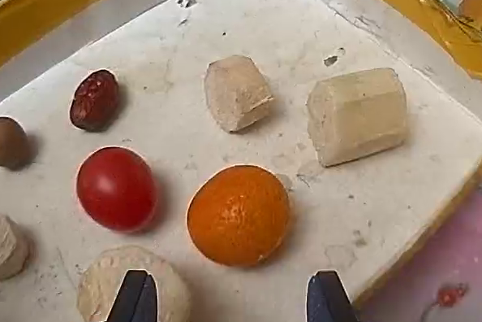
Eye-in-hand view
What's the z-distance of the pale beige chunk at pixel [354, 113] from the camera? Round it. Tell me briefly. Approximately 7 inches.
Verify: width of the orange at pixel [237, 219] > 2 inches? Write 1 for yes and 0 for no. 0
